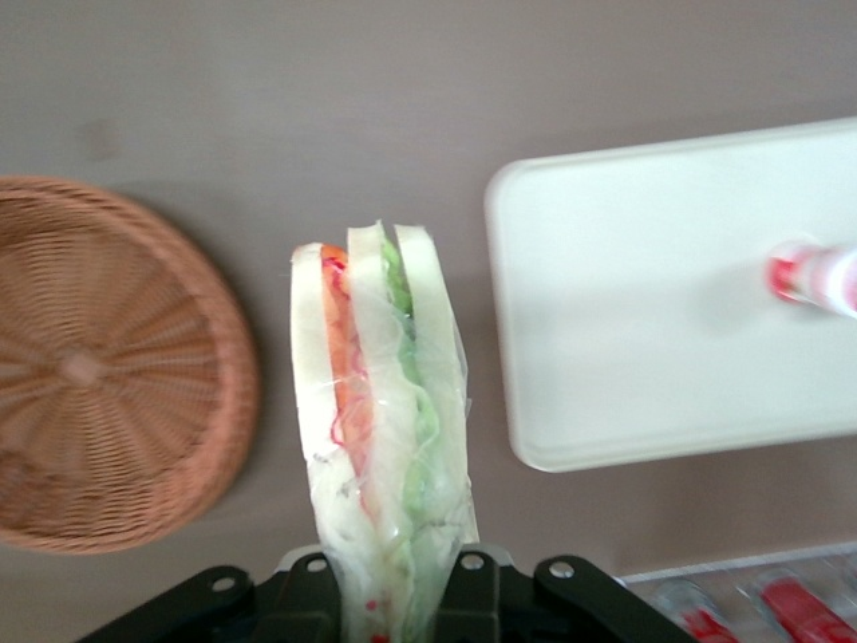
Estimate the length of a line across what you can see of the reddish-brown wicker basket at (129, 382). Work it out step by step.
Real size: about 27.2 cm
Edges: (129, 201), (129, 547)
Size in the image = 547 - 201 = 346 px
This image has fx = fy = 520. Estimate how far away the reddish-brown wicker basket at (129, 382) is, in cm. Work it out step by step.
Depth = focal length * real size / size in the image = 520 * 27.2 / 346 = 40.9 cm
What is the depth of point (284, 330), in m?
0.437
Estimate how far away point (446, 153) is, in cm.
41.1
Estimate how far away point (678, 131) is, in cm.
41.1
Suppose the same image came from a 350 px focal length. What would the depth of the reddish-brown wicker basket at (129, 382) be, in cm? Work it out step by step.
Depth = focal length * real size / size in the image = 350 * 27.2 / 346 = 27.5 cm
